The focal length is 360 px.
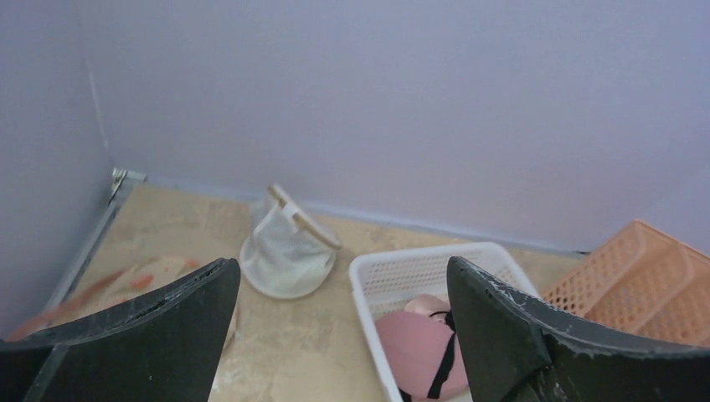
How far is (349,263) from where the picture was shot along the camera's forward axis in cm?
71.7

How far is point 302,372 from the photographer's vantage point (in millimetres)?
549

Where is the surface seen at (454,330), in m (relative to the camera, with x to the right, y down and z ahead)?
(0.148, 0.196, 0.563)

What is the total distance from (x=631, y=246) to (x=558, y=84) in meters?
0.304

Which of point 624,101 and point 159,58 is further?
point 624,101

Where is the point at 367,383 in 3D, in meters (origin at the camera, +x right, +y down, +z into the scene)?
(0.011, 0.282, 0.568)

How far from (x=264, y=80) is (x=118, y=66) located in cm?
22.3

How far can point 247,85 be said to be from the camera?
588 mm

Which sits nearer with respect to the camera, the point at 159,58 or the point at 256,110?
the point at 159,58

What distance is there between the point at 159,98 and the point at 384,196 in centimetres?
46.1

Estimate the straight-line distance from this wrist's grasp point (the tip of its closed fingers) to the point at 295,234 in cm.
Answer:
43.0

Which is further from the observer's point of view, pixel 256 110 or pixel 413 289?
pixel 413 289

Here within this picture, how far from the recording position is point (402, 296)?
690 millimetres

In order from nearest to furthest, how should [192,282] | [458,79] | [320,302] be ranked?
[192,282], [458,79], [320,302]

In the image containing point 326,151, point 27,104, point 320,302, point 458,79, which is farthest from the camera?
point 326,151

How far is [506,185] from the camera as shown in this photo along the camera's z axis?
785 millimetres

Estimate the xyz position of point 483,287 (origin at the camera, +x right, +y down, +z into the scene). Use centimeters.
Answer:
(3.7, 2.5, 10.7)

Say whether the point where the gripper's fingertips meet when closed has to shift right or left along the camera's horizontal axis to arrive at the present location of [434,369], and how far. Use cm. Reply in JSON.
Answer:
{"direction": "right", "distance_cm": 11.9}

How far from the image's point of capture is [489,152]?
715 mm

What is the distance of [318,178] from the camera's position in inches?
29.16

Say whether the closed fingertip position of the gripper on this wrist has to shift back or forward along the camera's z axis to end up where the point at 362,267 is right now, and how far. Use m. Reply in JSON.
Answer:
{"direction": "forward", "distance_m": 0.448}

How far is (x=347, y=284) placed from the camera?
0.680 meters

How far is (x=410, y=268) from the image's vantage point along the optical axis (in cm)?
65.8

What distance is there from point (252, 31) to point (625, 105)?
66.1cm

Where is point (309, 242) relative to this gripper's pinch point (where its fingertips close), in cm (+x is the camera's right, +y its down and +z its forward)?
(-7.4, 3.6, 43.1)

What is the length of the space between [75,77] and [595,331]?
682 millimetres

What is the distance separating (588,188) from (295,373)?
2.373 ft
